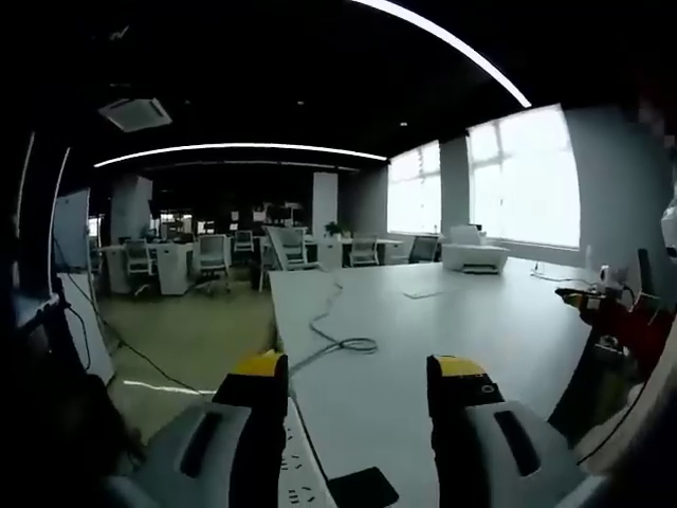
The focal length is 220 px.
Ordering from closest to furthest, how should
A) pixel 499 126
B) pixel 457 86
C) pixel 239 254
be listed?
pixel 457 86, pixel 499 126, pixel 239 254

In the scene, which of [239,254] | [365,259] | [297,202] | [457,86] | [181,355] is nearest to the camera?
[181,355]

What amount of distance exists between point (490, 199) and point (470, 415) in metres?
3.253

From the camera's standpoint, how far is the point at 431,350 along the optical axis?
386 mm

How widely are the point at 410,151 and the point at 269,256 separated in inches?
133.28

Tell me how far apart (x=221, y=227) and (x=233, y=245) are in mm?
519

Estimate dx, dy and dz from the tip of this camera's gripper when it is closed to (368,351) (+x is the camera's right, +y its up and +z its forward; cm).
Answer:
(3.1, -13.4, 26.8)

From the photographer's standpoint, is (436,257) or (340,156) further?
(340,156)

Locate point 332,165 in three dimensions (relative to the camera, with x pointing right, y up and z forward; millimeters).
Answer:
(-509, 2158, 5121)

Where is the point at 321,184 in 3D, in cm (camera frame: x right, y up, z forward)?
(-82.9, 177.2, 545.3)

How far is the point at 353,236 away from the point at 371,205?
7.024 feet

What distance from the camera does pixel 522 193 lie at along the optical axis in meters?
2.133

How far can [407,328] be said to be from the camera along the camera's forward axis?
19.46 inches

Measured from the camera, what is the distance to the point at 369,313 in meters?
0.593

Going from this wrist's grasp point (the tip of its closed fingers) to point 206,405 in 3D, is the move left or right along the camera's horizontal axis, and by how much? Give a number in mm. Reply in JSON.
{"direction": "left", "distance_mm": 50}

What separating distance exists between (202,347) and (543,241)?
3.669 m

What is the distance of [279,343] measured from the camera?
0.418 meters

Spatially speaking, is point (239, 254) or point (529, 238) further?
point (239, 254)

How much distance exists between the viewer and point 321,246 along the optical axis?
329.0 centimetres

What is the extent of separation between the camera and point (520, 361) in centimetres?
29.3

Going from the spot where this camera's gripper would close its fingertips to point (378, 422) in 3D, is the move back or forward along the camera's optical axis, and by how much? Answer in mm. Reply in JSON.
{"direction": "forward", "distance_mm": 88}

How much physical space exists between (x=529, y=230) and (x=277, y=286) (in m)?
2.788

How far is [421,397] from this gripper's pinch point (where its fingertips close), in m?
0.224

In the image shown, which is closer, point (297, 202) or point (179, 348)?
point (179, 348)

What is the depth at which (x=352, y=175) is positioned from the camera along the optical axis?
589.1cm

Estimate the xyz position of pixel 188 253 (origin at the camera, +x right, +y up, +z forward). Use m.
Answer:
(-2.655, 0.012, 2.871)

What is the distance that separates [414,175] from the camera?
406.5 cm
